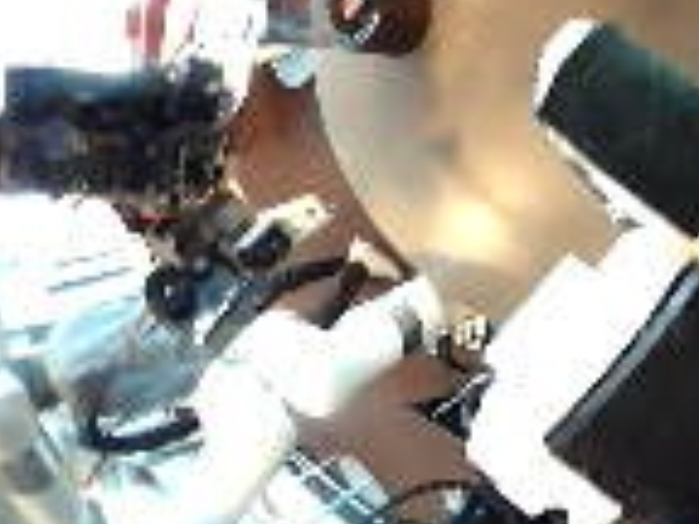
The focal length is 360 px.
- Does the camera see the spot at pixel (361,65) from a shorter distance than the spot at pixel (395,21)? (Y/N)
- N
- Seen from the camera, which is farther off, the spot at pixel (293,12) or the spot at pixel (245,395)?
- The spot at pixel (245,395) is the farther one.
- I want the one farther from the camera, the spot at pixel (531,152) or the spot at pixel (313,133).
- Farther: the spot at pixel (313,133)
